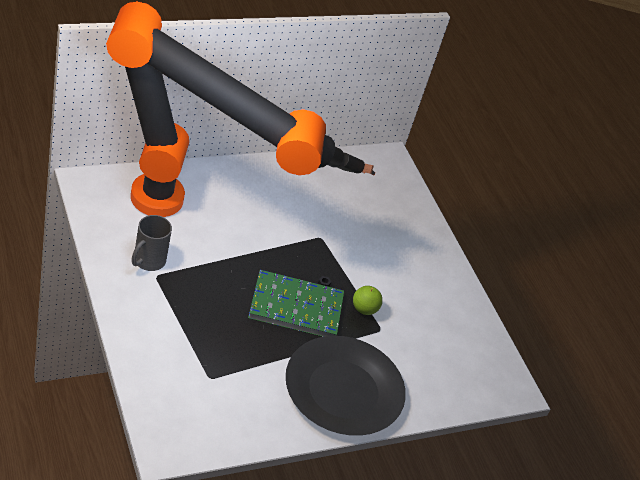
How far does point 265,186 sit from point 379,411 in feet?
2.346

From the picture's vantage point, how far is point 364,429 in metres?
2.490

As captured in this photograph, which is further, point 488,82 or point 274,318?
point 488,82

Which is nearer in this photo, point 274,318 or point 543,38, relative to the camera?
point 274,318

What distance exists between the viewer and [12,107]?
425.3 centimetres

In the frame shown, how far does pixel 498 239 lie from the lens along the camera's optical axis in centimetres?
431.9

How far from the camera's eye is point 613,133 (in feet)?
16.173

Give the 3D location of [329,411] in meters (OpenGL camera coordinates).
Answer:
(0.020, -0.367, -2.521)

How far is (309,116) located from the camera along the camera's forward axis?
100.19 inches

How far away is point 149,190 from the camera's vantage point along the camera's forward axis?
9.172 ft

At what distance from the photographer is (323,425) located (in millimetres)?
2470

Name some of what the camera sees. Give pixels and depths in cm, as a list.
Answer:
- book [296,304]: 269.0 cm
- mug [152,243]: 262.9 cm

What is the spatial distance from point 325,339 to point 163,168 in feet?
1.785

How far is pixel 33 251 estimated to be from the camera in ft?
12.474

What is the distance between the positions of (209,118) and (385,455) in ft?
4.049

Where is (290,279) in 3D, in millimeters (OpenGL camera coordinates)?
(-69, -92, -2740)

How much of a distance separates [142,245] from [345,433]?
618 millimetres

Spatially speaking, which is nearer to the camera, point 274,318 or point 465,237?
point 274,318
